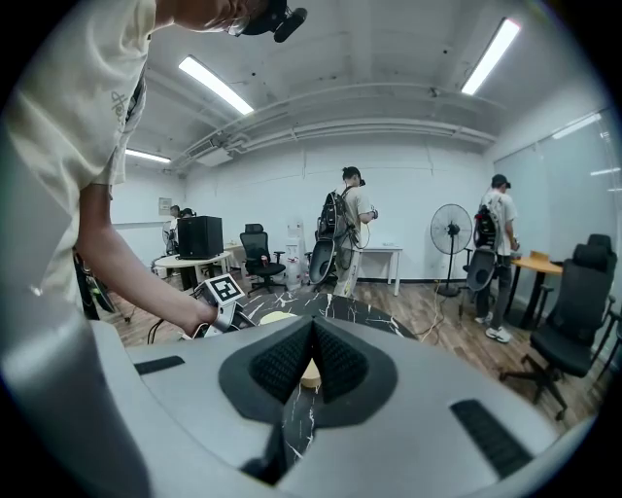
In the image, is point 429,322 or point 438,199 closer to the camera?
point 429,322

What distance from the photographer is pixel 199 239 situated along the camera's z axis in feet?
4.592

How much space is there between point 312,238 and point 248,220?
1.566 meters

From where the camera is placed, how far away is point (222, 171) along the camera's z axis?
10.777 feet

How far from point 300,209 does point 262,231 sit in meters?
0.841

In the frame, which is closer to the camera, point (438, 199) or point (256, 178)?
point (438, 199)

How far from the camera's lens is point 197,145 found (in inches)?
91.15

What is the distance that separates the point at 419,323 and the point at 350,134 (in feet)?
10.503

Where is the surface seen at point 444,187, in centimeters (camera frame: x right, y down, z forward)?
(228.2, -104.5, 194.7)

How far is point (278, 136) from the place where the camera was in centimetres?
218.1

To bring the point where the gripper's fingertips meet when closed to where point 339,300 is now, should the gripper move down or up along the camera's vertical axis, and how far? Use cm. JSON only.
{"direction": "down", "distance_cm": 17.4}

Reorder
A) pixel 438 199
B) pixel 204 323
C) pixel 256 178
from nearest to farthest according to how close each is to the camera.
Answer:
pixel 204 323
pixel 438 199
pixel 256 178

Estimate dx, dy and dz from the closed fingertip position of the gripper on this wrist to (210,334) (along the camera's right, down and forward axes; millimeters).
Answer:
(-159, 87, 82)

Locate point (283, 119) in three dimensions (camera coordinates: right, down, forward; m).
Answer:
(-0.601, -2.570, 2.372)

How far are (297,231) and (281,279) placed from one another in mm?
931

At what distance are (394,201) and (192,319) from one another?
9.122ft

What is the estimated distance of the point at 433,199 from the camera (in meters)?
2.047

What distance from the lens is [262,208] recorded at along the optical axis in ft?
9.899

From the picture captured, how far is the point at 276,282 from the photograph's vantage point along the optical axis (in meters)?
2.460

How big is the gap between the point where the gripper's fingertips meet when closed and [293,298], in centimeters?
57.2

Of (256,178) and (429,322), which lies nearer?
(429,322)

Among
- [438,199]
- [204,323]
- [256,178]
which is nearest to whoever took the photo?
[204,323]

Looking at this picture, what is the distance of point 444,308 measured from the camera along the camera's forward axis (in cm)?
140.9

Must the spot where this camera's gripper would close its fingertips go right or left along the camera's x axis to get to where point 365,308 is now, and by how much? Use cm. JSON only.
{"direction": "right", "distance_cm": 20.8}

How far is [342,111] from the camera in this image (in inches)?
84.41

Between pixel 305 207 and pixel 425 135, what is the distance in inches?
106.86

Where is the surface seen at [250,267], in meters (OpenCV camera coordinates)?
(-0.988, 0.324, 2.194)
